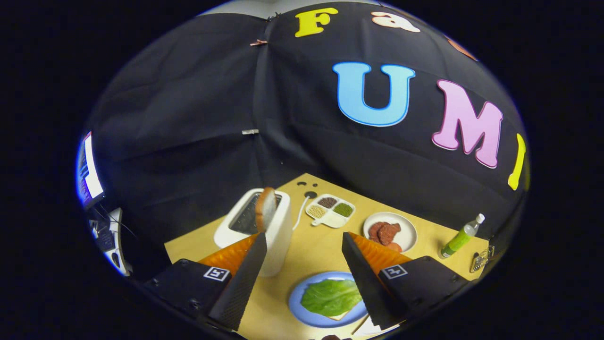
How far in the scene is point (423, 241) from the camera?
0.383m

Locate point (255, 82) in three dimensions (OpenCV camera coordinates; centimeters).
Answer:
(-31.5, -65.2, 74.1)

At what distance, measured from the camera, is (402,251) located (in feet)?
1.183

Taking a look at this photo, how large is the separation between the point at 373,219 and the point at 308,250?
258 millimetres

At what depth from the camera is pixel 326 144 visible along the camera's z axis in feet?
2.406

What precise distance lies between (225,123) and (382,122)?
2.511 ft

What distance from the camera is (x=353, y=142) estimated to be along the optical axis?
64.4 centimetres

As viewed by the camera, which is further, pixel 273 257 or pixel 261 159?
pixel 261 159

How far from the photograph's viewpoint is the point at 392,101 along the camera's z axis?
1.487ft

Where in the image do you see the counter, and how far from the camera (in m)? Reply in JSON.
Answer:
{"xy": [316, 250], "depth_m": 0.398}

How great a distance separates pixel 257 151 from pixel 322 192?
0.543 meters

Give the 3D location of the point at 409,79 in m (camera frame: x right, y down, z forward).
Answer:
(0.381, -0.414, 0.362)

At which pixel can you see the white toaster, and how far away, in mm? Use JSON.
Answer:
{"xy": [278, 236], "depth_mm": 286}

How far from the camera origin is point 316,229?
1.564 ft

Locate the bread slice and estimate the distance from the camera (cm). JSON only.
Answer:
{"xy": [265, 208], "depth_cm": 28.2}

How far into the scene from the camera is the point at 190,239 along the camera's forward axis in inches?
14.20

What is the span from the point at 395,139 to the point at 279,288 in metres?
0.674

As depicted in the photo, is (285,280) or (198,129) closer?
(285,280)

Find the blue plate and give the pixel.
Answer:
(298, 307)

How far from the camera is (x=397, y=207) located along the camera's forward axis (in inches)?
24.21
